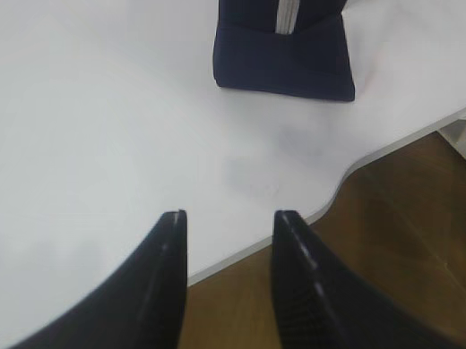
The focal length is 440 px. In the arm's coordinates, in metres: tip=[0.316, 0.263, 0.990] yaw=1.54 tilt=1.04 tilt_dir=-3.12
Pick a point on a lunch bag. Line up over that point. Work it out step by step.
Lunch bag: pixel (289, 26)
Spot straight below the gripper: below the picture
Offset right in the picture: about 0.041 m
Offset up in the picture: about 0.236 m
Picture right, in the arm's axes = (cos(yaw), sin(yaw)) = (cos(1.54), sin(1.54)) = (0.031, 1.000)
Picture up, in the arm's axes = (-sin(yaw), cos(yaw)) = (-1.000, 0.031)
Move = offset right * picture right + offset up * picture up = 0.041 * (0.031, 1.000) + 0.236 * (-1.000, 0.031) = (-0.235, 0.048) m
Target = tip + move = (0.316, 0.263) + (-0.235, 0.048) = (0.081, 0.311) m
Distance to move = sqrt((-0.235)^2 + 0.048^2) = 0.240 m
Lined up before the move (within 0.02 m)? 0.240 >= 0.02, so no
